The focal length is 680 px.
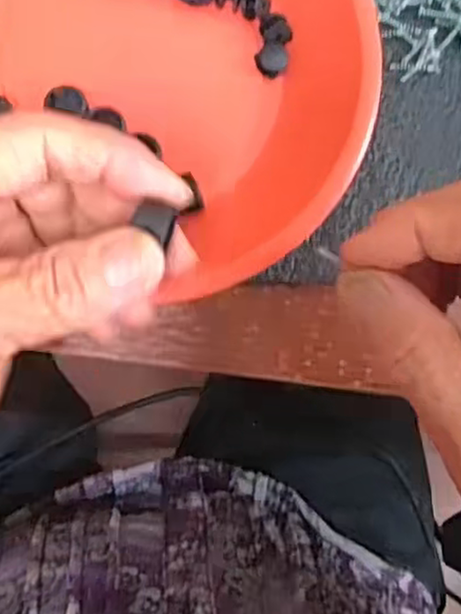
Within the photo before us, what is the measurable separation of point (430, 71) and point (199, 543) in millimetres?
256

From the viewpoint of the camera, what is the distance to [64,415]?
0.467 metres

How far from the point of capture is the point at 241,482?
427mm

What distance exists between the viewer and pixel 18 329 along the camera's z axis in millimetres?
175

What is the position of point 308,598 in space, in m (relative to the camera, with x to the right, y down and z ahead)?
(0.038, 0.139, 0.348)

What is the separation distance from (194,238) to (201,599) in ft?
0.548

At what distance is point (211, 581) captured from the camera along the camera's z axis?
339 mm

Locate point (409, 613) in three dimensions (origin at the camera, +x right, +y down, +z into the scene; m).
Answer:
(0.107, 0.181, 0.428)

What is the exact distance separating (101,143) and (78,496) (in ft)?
0.934

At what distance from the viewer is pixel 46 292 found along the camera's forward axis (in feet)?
0.583

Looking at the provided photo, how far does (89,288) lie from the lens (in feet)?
0.600

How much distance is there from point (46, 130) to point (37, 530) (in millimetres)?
253

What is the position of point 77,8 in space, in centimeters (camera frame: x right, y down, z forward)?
(-6.6, -12.9, 28.6)

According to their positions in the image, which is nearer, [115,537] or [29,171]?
[29,171]

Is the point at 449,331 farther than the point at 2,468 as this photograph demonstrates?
No

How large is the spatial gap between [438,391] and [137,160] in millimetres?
102

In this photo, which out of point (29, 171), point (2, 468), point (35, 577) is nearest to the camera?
point (29, 171)

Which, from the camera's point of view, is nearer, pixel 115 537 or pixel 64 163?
pixel 64 163

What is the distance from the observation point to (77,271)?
182mm

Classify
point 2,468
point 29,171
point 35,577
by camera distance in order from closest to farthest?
point 29,171 < point 35,577 < point 2,468

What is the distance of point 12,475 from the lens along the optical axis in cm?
43.6

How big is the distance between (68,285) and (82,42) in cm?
15.6

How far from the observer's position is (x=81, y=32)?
0.289 metres
